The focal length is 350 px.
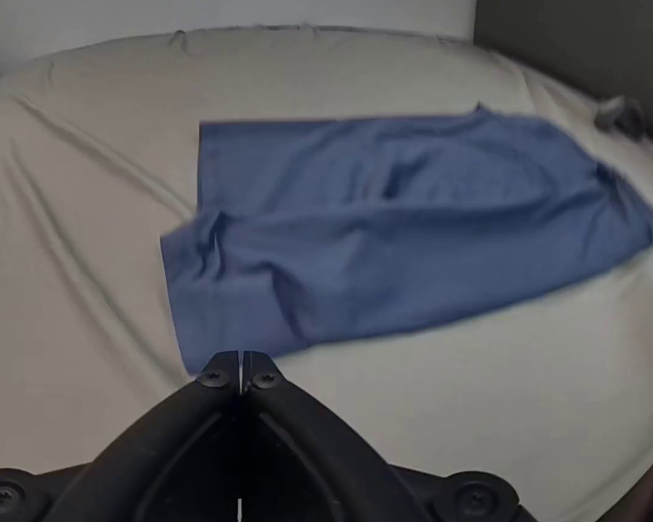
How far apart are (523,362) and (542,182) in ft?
0.972

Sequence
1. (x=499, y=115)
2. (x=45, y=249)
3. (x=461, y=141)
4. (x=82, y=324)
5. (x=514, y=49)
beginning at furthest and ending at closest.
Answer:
(x=514, y=49) > (x=499, y=115) > (x=461, y=141) > (x=45, y=249) > (x=82, y=324)

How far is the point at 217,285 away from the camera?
0.858ft

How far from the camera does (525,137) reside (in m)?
0.534

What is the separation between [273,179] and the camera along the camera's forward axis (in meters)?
0.372

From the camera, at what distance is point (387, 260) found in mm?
304

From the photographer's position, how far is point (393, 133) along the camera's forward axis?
18.98 inches

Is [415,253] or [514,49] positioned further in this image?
[514,49]

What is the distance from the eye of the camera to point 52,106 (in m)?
0.500

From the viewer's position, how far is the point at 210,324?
237 millimetres

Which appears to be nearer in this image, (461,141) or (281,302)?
(281,302)

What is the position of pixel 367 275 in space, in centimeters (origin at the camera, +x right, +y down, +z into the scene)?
(3.4, 1.3, 28.8)

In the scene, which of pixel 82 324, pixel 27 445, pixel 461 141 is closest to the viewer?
pixel 27 445

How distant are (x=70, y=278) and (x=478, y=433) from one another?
337 millimetres

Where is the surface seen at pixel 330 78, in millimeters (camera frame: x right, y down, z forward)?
(23, -376, 656)

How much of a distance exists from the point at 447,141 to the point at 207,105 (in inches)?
15.43

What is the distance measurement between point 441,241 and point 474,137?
274mm

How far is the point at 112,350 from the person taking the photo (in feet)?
0.686

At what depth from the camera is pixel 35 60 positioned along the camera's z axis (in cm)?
80.8

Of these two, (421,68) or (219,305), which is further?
(421,68)

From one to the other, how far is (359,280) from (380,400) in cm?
10.0

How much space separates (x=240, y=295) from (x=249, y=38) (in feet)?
3.244

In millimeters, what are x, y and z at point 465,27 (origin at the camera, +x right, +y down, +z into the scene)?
(695, -990, 1261)
